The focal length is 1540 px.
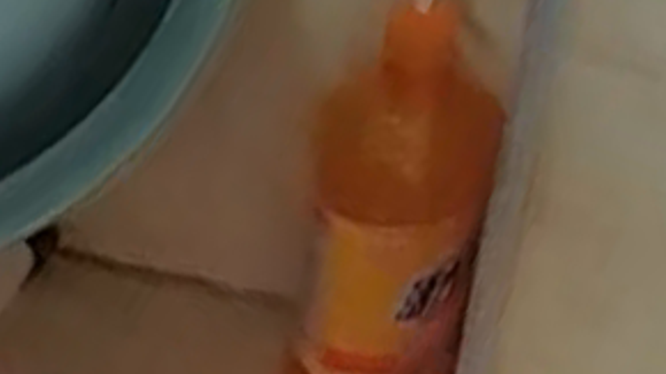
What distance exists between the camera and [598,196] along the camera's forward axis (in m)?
0.595

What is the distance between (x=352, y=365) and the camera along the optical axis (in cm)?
80.3

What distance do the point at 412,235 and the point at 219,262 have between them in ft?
0.514

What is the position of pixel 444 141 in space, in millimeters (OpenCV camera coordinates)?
(54, -22, 759)

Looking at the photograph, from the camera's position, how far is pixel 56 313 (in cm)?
97.7

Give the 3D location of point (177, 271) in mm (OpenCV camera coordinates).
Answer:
(-93, 51, 925)

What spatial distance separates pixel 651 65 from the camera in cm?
61.0

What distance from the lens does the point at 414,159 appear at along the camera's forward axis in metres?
0.776

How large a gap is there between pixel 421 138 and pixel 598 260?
0.167m

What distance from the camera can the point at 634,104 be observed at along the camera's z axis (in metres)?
0.631

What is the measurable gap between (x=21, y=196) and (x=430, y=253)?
0.216m

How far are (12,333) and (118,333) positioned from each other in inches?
3.31

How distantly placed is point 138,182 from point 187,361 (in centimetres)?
11.3

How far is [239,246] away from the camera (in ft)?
2.837

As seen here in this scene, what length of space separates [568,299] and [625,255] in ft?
0.132

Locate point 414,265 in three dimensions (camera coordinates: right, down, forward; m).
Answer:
(0.041, 0.040, 0.782)

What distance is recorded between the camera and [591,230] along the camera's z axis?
1.998 ft

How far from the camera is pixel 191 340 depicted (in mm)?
918
